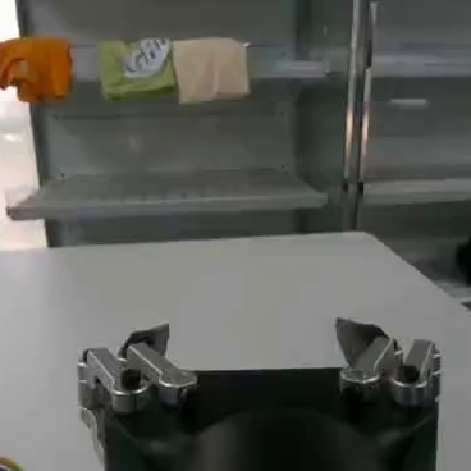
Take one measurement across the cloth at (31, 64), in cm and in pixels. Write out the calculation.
True size ≈ 15.3 cm
Edges: (31, 37), (31, 101)
Size in pixels = 101 - 37 = 64 px
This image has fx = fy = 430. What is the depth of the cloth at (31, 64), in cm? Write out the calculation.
Distance = focal length · true size / size in pixels = 430 · 15.3 / 64 = 102.8 cm
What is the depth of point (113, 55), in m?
1.079
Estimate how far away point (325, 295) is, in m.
0.503
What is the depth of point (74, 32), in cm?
140.5
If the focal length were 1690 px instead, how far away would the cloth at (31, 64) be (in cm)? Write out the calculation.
Distance = focal length · true size / size in pixels = 1690 · 15.3 / 64 = 404.0 cm
